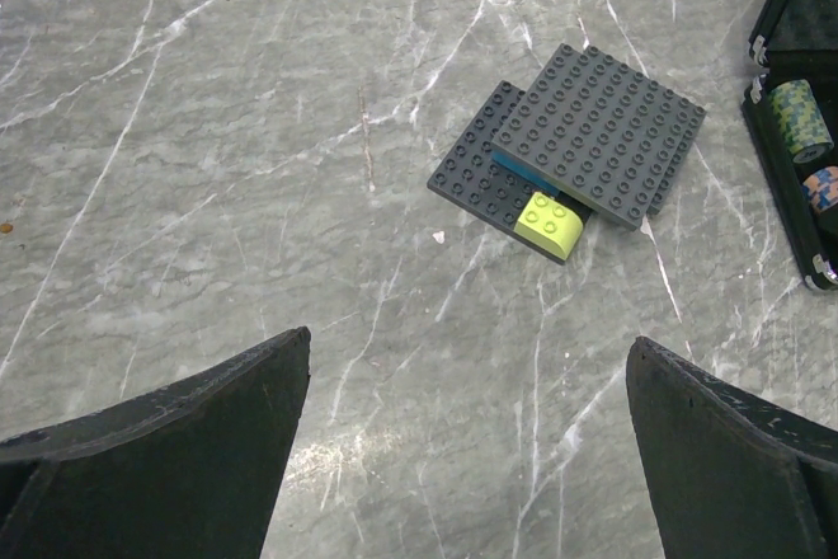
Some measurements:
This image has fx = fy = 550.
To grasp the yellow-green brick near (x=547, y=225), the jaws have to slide right.
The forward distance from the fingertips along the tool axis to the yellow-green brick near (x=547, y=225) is 0.219 m.
